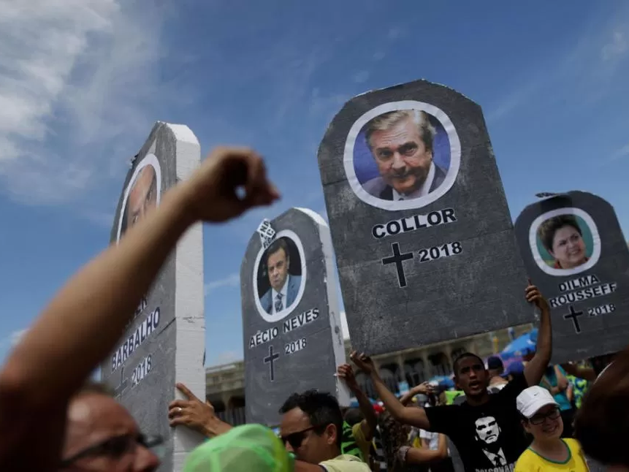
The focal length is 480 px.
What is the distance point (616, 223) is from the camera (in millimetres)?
5861

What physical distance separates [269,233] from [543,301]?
3.49m

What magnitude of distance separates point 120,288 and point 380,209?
299cm

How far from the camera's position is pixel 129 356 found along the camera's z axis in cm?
293

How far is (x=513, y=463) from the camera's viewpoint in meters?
2.77

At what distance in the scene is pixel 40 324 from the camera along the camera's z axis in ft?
1.79

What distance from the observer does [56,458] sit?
57 cm

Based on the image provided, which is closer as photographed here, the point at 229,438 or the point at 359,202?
the point at 229,438

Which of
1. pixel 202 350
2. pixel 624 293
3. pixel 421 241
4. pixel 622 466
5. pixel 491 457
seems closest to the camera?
pixel 622 466

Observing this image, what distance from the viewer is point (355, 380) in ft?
12.5

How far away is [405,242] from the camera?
3.39 metres

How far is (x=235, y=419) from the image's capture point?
2002 centimetres

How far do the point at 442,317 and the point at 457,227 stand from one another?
0.64 m

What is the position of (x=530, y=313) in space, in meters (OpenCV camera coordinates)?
(1.39, 0.50, 3.08)

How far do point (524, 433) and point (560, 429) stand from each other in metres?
0.36

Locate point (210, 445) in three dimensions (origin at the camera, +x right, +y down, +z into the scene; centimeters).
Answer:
(-32, 63, 143)

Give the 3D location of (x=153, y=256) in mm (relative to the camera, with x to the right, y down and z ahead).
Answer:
(-220, 27, 652)

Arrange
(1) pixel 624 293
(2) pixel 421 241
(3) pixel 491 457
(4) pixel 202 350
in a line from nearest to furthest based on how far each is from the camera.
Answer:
(4) pixel 202 350, (3) pixel 491 457, (2) pixel 421 241, (1) pixel 624 293

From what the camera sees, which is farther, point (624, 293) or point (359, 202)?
point (624, 293)

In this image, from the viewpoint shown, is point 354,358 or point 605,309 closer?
point 354,358

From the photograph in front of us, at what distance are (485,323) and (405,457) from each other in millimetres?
1531

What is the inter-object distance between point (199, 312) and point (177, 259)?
28 cm

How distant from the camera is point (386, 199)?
3.52m
